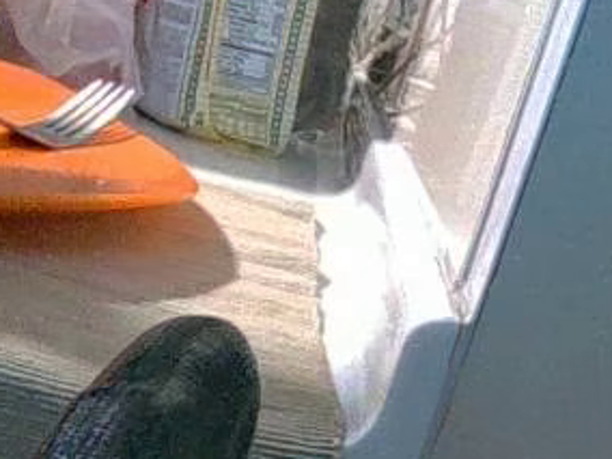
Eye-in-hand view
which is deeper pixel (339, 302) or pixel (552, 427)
pixel (339, 302)
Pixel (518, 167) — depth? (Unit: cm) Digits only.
16.4
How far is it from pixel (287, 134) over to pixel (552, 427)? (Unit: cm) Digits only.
38.3
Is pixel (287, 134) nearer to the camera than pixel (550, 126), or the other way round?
pixel (550, 126)
